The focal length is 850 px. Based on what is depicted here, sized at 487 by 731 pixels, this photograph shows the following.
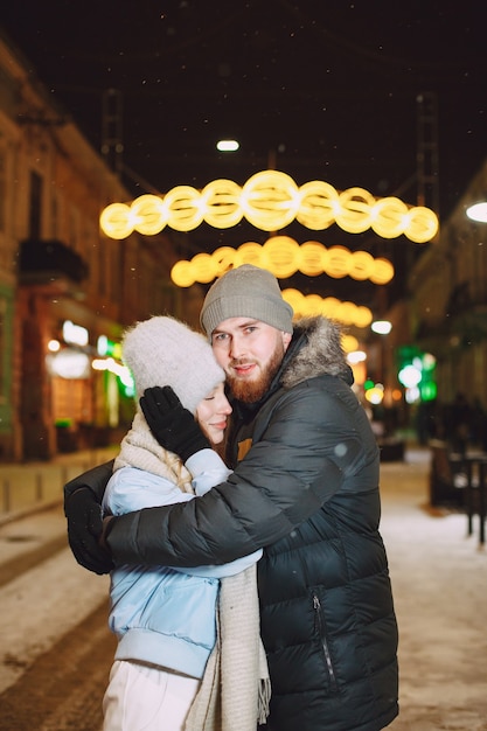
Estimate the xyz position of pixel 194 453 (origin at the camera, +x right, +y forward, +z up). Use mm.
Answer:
(-137, 2363, -246)

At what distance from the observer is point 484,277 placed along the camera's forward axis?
1368 inches

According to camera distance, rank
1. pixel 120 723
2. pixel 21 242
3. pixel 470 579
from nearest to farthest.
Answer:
pixel 120 723 < pixel 470 579 < pixel 21 242

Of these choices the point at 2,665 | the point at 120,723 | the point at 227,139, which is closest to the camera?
the point at 120,723

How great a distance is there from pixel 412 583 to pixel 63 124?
797 inches

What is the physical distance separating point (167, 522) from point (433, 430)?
101 feet

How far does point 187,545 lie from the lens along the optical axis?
7.11 ft

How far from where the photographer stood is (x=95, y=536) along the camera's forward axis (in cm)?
243

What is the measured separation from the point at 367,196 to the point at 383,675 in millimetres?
9409

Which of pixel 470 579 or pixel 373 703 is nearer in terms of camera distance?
pixel 373 703

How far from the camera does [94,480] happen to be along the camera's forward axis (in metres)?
2.72

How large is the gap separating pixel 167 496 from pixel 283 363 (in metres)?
0.59

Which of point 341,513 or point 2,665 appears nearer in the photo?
point 341,513

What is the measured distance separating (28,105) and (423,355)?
29.0 metres

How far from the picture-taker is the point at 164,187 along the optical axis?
1764cm

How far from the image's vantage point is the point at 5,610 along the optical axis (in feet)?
23.2

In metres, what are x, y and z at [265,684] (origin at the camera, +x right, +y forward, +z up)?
(0.06, 2.38, -0.90)

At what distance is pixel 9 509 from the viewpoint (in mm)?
12906

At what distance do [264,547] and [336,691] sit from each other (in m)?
0.44

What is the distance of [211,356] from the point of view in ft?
8.33

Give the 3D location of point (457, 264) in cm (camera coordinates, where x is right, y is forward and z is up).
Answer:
(1101, 4369, 520)

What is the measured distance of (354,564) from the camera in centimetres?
241

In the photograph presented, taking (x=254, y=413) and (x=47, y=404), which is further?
(x=47, y=404)
